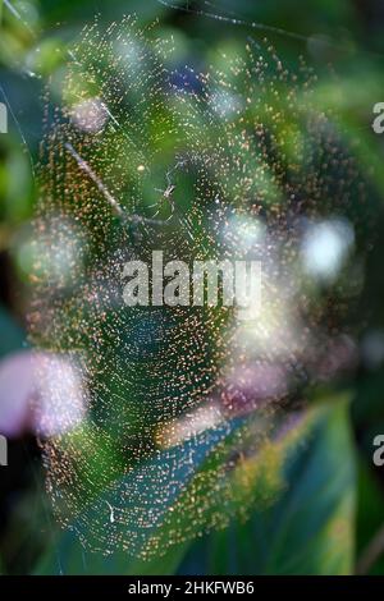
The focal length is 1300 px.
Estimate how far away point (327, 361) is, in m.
0.794
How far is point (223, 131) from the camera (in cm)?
59.2
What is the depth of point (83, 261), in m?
0.622
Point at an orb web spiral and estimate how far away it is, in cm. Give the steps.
Pixel: (188, 214)
Opposite edges: (154, 551), (208, 72)
Span in the image = sqrt((208 - 154)**2 + (551 - 72)**2) = 482 px
Actual span ~ 22.6 cm
Distance from the camera = focal length * actual span / span in the image = 1300 * 22.6 / 482 = 61.0 cm
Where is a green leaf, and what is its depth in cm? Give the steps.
Pixel: (251, 482)
Opposite edges: (39, 567), (353, 480)
Span in the image = sqrt((353 - 39)**2 + (567 - 480)**2) = 326 px
Actual span ~ 16.5 cm
Distance from the camera = focal length * actual span / span in the image = 1300 * 16.5 / 326 = 65.8 cm
